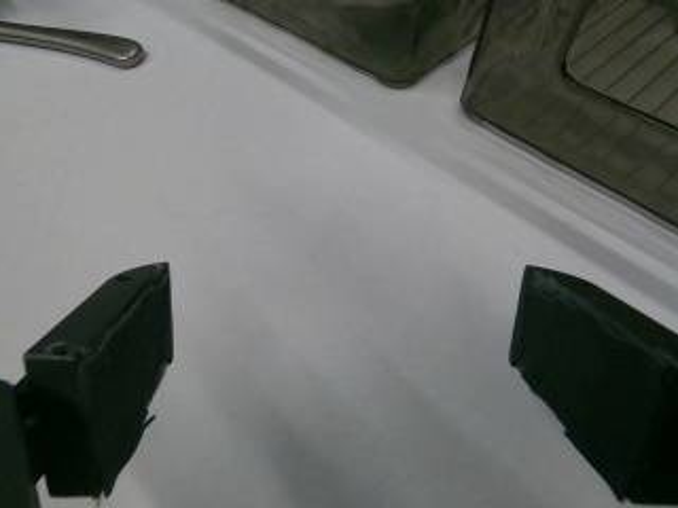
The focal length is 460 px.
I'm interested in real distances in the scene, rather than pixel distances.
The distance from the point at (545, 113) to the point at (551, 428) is 0.11 meters.
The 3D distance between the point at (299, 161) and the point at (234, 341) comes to 0.08 meters.
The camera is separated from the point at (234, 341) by 0.14 meters.
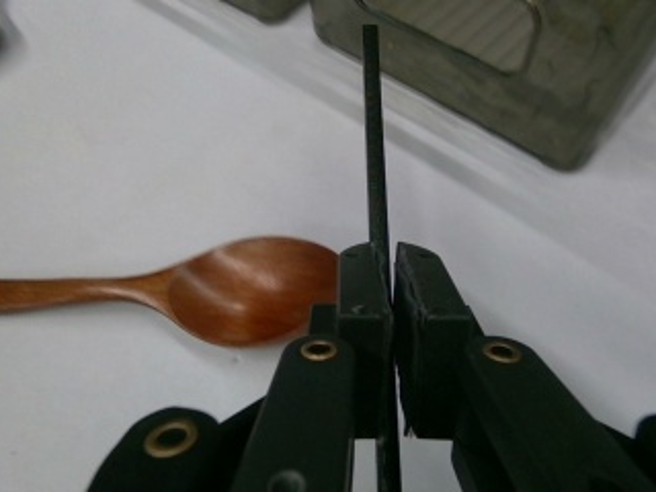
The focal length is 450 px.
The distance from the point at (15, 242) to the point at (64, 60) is 0.12 meters.
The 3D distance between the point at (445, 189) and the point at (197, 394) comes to 0.12 meters.
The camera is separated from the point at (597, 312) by 0.15 meters.
